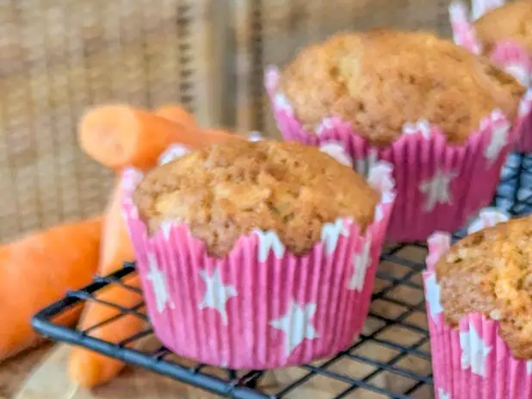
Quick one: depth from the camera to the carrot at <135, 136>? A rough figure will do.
That's 50 centimetres.
